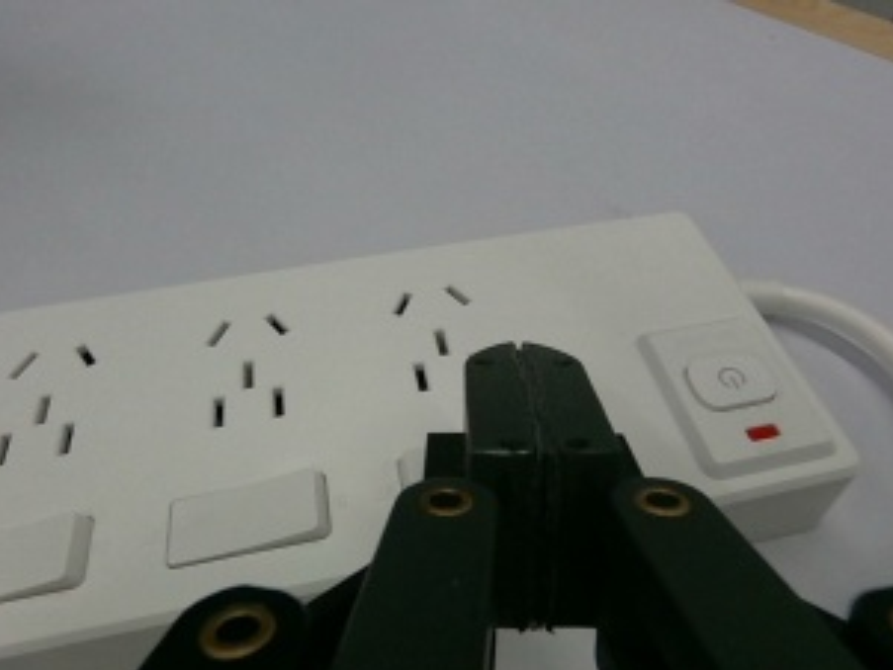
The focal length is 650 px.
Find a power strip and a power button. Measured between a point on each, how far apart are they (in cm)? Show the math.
Power strip: pixel (111, 455), depth ≈ 13.0 cm
Power button: pixel (731, 380), depth ≈ 13.7 cm
Difference across the image ≈ 12.9 cm
Depth difference = 13.7 - 13.0 = 0.7 cm
Straight-line distance = √(difference across the image² + depth difference²) = √(12.9² + 0.7²) = 12.9 cm
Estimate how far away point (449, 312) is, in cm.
15.3
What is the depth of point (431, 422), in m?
0.133
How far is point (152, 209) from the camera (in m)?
0.222
